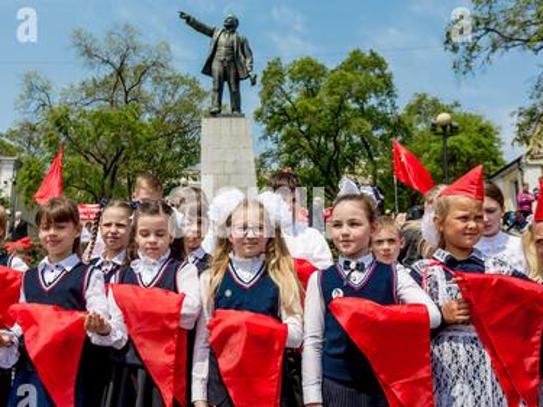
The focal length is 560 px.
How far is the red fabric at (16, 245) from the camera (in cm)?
487.5
